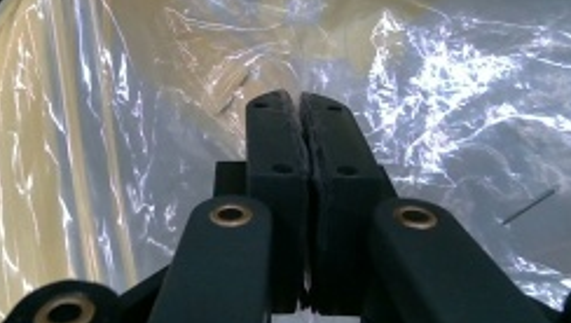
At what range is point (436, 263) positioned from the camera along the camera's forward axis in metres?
0.067

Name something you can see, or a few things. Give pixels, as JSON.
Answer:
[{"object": "clear plastic bag", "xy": [483, 73]}]

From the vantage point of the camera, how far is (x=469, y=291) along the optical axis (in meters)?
0.062

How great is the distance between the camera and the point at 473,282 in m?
0.063

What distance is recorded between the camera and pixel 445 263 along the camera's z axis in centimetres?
6.7

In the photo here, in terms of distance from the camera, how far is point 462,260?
0.221 feet

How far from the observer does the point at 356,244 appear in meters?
0.083
